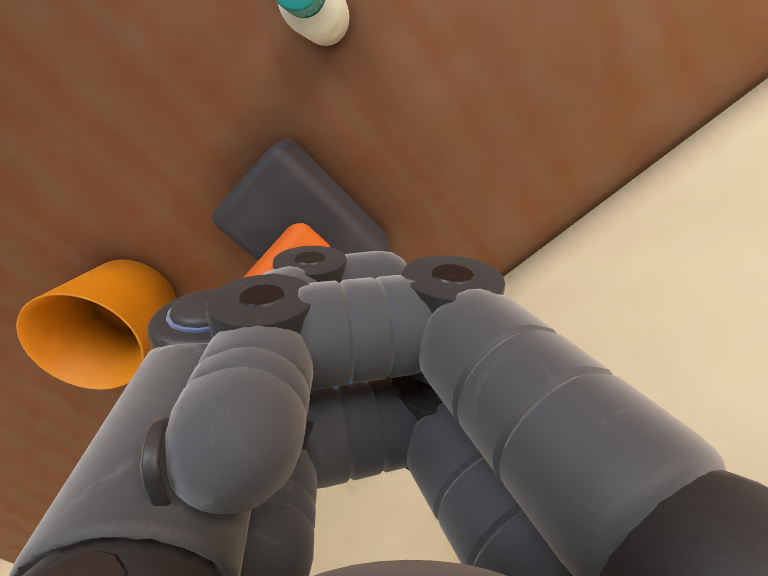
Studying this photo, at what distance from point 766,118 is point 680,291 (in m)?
0.171

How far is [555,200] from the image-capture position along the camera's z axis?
0.370m

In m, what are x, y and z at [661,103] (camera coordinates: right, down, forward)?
(0.235, -0.156, 0.332)

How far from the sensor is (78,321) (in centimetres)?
38.3

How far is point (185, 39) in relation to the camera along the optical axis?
11.94 inches

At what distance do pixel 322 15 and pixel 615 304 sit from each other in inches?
10.60

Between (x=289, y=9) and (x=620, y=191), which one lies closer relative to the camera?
(x=289, y=9)

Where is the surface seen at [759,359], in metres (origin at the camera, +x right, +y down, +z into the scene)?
(0.190, 0.036, 0.199)

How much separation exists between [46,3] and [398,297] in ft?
1.286

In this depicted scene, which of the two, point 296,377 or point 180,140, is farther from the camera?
point 180,140

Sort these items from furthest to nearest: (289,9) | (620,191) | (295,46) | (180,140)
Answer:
1. (620,191)
2. (180,140)
3. (295,46)
4. (289,9)

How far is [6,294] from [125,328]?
0.121 meters

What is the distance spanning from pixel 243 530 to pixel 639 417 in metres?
0.061

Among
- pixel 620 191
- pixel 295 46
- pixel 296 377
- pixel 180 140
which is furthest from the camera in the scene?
pixel 620 191

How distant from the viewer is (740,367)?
20.2 cm

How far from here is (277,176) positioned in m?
0.300

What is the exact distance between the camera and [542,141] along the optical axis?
1.130ft

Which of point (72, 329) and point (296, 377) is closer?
point (296, 377)

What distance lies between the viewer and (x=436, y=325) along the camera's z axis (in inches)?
3.04

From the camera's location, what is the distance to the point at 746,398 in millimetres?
192

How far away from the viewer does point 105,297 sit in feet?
1.056

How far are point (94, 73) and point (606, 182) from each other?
1.463 ft

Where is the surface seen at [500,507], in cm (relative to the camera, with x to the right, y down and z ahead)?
(2.2, 4.1, 7.2)
